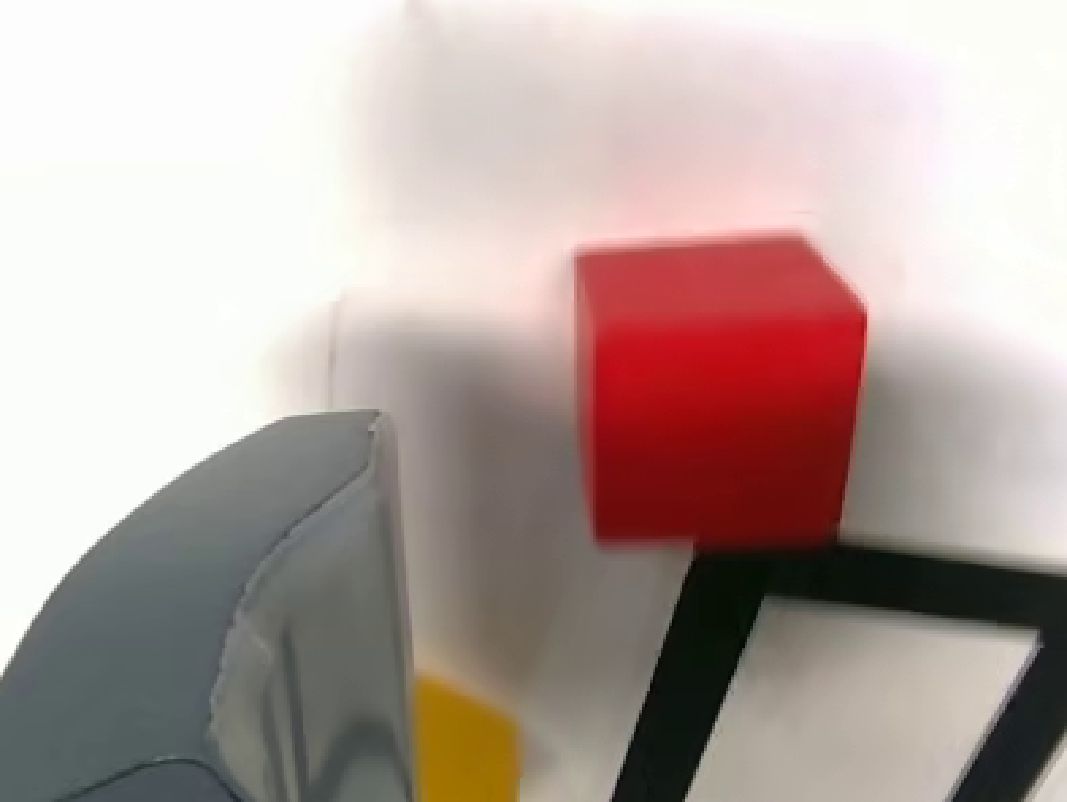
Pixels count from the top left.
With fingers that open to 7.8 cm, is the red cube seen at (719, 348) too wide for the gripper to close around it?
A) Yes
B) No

B

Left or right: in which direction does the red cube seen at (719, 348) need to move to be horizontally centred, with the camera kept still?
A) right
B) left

B

